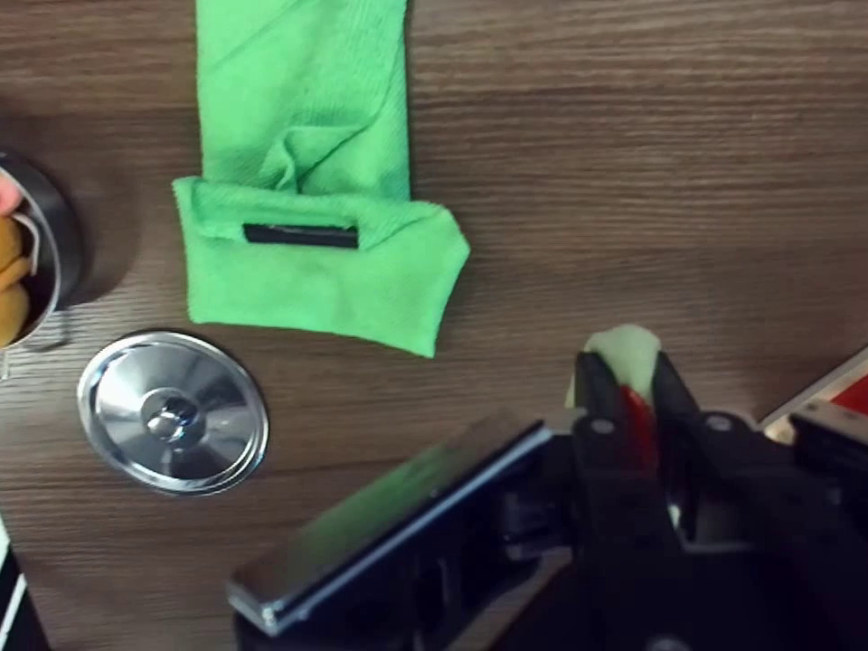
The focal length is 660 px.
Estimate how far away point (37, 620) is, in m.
0.416
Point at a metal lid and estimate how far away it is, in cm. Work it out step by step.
Pixel: (171, 408)
Opposite edges: (85, 368), (262, 456)
Apparent span = √((262 − 85)² + (456 − 368)²) = 198 px
Physical span ≈ 9.9 cm
Depth = focal length × physical span ÷ apparent span = 660 × 9.9 ÷ 198 = 33.0 cm
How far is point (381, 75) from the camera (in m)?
0.285
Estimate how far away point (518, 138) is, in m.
0.306
